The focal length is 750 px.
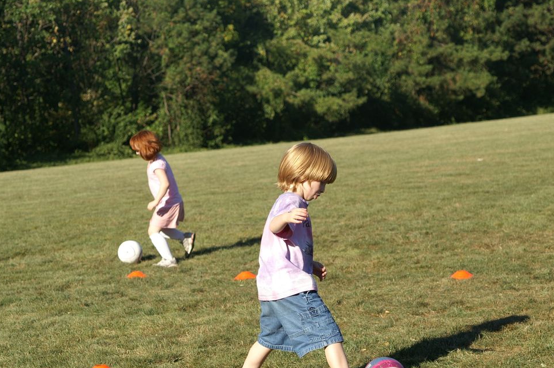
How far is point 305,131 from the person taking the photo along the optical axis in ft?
173

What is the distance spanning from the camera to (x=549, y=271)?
7320 mm

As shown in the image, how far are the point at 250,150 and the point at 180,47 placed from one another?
12.4 meters

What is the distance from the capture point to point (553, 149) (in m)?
20.8

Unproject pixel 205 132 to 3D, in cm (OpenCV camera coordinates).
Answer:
(-453, -325, 4784)

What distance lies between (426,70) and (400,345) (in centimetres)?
5168

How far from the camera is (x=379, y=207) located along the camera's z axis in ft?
41.2

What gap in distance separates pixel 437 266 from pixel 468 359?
3000mm

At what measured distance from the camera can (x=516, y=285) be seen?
687cm

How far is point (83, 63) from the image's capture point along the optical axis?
45.4 meters

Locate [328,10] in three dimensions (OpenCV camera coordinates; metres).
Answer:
(4.44, -15.09, 65.80)

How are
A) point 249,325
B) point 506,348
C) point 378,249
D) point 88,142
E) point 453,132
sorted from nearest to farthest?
point 506,348
point 249,325
point 378,249
point 453,132
point 88,142

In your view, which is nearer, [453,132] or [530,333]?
[530,333]

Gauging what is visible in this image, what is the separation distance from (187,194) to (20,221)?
4.26 meters

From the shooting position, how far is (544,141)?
23886 millimetres

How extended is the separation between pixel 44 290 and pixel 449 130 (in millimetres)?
34231

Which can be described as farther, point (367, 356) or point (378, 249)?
point (378, 249)

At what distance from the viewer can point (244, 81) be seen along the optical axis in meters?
50.6

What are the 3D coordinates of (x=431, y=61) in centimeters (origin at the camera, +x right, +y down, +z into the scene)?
(1163, -921, 5684)

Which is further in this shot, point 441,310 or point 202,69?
point 202,69

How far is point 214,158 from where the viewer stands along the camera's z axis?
31894 mm

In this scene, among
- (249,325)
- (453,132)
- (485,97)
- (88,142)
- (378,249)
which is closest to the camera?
(249,325)

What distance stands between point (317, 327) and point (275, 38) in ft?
179
